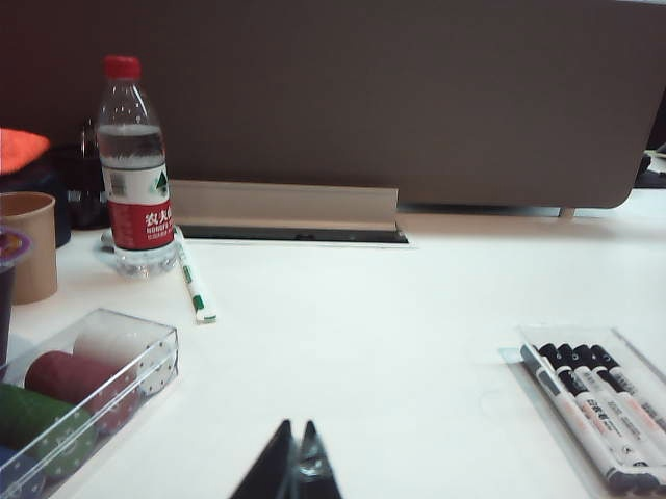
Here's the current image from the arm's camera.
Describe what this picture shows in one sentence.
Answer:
A white desk with a dark partition behind it holds a water bottle, cups, a clear box of colored rolls, and a case of black-capped markers, with a dark gripper at the bottom edge.
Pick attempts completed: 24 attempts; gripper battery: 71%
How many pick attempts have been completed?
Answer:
24 pick attempts have been completed.
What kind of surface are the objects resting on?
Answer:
They are resting on a white tabletop.
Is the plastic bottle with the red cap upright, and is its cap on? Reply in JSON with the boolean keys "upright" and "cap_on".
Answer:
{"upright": true, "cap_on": true}
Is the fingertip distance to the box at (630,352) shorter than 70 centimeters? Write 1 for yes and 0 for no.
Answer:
1
